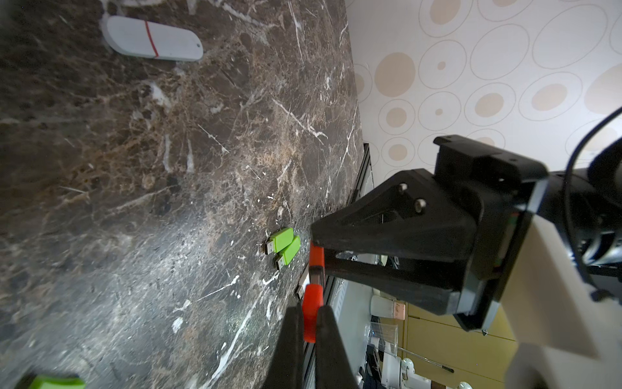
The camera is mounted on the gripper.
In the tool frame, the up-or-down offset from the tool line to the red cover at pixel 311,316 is 0.7 cm up.
